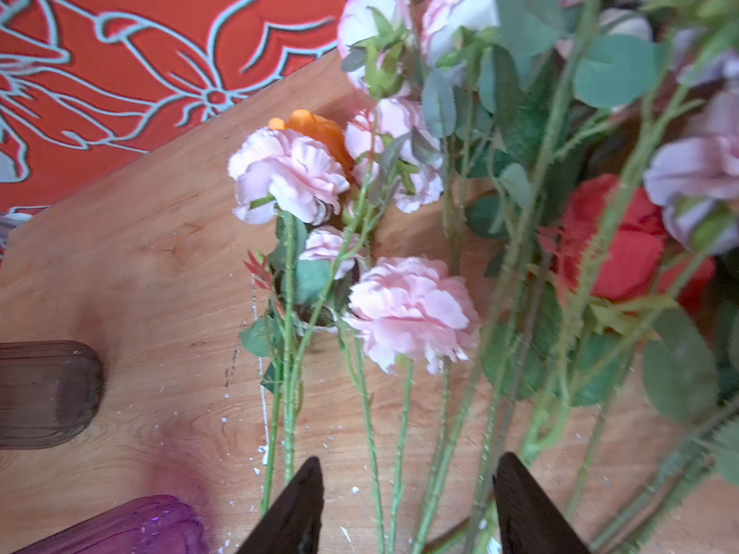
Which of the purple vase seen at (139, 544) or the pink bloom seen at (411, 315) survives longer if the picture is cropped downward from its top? the purple vase
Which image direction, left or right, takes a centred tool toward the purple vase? left
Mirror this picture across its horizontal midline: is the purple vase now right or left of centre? left
